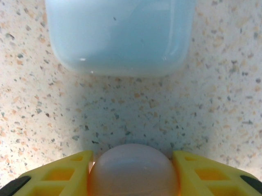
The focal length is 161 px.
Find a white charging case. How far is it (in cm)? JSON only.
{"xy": [119, 36], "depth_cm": 6.0}
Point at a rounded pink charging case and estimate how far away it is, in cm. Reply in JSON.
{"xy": [133, 179], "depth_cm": 7.7}
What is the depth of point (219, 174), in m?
0.069
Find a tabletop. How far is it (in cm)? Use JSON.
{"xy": [135, 110], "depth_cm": 8.9}
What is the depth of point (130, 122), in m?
0.090
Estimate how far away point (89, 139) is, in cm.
9.5
